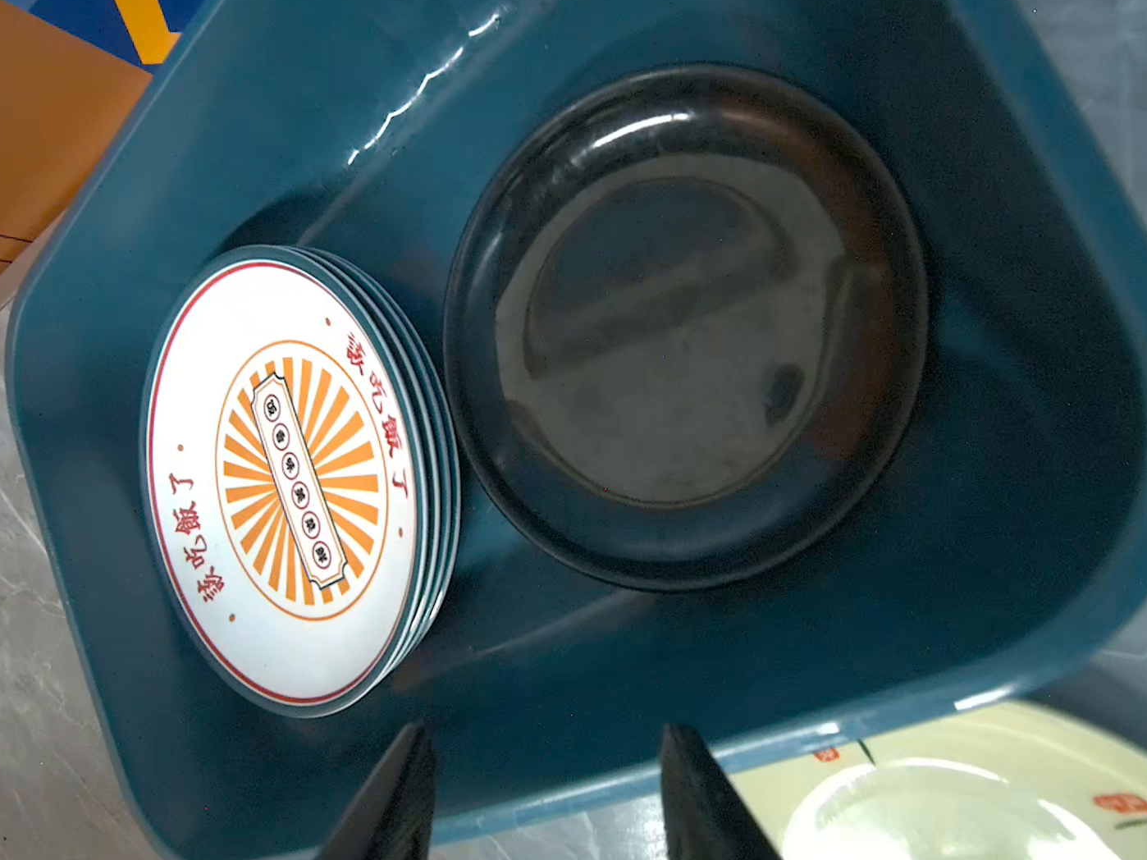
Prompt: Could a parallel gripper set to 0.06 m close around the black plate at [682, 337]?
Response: no

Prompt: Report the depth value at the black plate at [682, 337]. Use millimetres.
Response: 171 mm, roughly.

